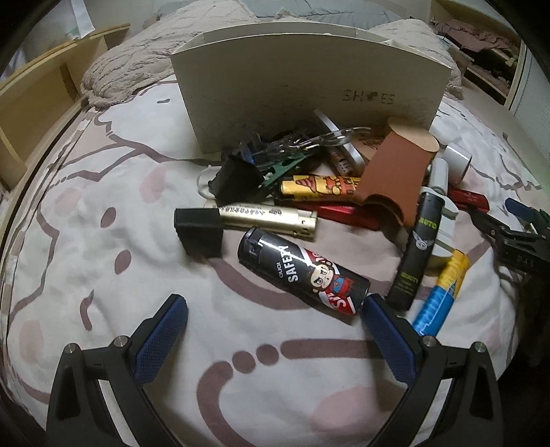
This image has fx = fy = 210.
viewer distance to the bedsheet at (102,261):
126 millimeters
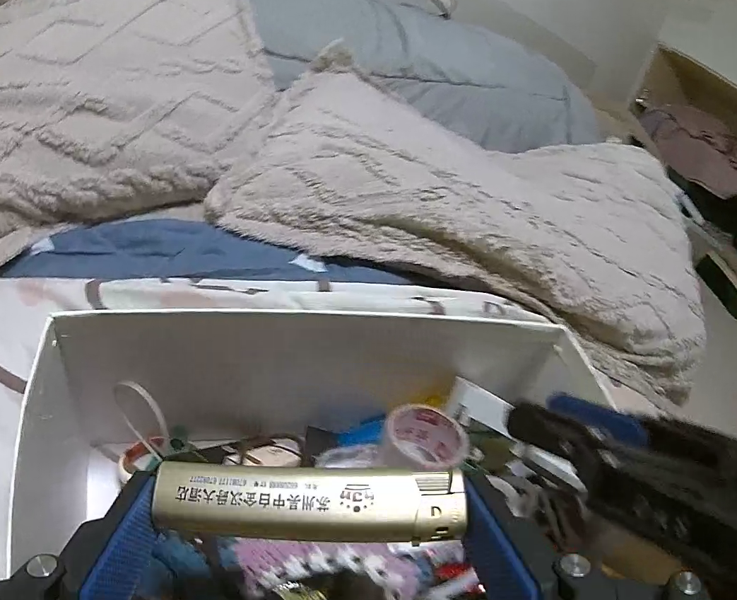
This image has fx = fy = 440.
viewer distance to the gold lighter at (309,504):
95 millimeters
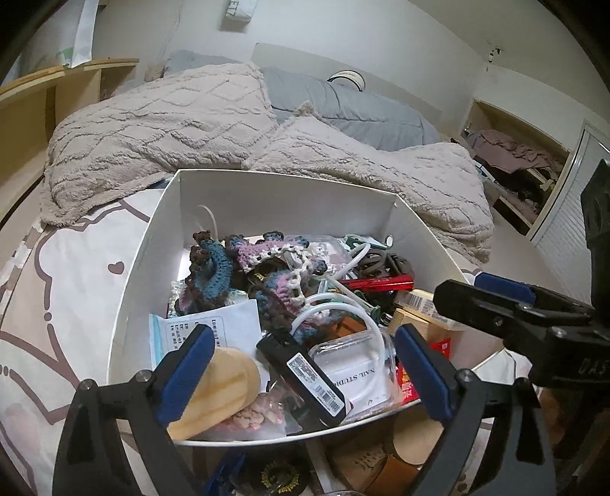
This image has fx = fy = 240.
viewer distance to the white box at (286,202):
293 millimeters
